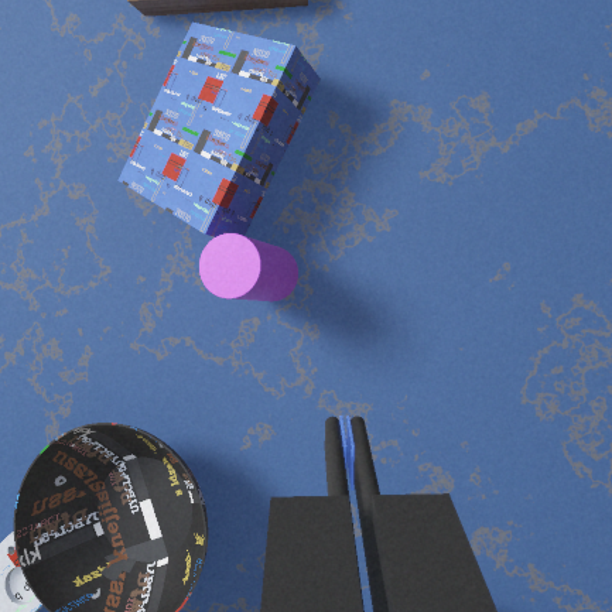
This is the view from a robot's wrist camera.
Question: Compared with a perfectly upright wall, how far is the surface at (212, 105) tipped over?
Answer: 61 degrees

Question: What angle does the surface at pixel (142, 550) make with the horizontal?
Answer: 0 degrees

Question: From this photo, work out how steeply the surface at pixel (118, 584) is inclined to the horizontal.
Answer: 52 degrees

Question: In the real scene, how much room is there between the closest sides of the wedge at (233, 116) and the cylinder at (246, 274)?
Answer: 1.1 cm

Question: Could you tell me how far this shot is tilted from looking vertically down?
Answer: 16 degrees

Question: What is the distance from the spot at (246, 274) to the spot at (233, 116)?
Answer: 10.3 cm

